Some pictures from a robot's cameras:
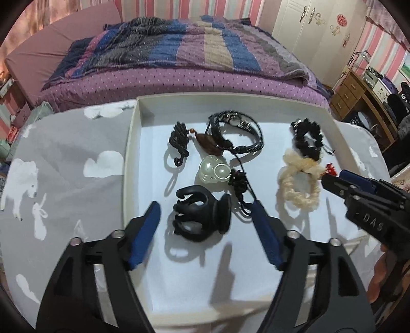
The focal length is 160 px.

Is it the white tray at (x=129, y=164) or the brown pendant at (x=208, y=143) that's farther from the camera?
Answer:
brown pendant
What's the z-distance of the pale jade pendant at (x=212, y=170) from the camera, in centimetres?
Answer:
16.6
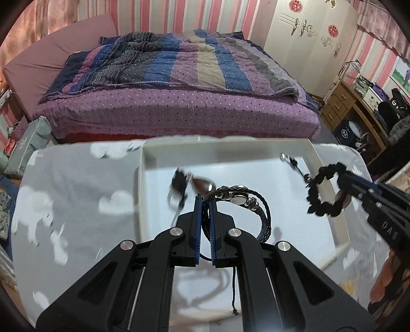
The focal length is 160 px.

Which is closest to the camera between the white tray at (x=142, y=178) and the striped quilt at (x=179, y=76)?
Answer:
white tray
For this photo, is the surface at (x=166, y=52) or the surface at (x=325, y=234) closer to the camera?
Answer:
surface at (x=325, y=234)
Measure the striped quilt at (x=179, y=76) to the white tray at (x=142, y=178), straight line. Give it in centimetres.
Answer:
81.4
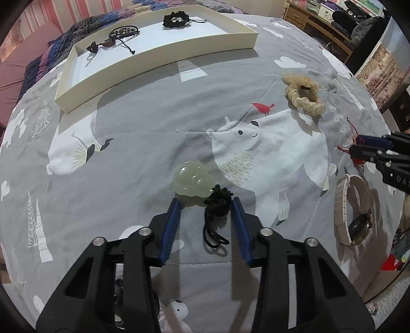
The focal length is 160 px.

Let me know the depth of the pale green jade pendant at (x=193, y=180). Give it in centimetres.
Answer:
12.9
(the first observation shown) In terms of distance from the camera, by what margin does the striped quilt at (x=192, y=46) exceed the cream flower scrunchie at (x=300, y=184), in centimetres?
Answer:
65.0
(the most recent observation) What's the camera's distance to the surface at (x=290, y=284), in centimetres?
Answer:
10.2
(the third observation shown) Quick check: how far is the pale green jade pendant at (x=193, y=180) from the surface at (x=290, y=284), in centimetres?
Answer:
14.0
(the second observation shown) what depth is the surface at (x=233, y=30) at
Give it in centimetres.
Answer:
184.5
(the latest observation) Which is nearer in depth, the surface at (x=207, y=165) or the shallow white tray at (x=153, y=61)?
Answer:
surface at (x=207, y=165)
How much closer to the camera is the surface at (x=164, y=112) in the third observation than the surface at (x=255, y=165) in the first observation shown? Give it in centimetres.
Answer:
2.7
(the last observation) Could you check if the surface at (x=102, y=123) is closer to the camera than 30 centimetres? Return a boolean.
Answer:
True
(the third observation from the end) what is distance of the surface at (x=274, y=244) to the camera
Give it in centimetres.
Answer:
7.1
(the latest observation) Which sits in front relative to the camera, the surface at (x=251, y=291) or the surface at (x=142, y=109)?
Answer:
surface at (x=251, y=291)
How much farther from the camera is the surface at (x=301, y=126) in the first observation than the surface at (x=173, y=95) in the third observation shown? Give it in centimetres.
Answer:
3.6
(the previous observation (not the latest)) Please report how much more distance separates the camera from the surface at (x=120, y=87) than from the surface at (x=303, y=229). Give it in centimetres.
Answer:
56.1
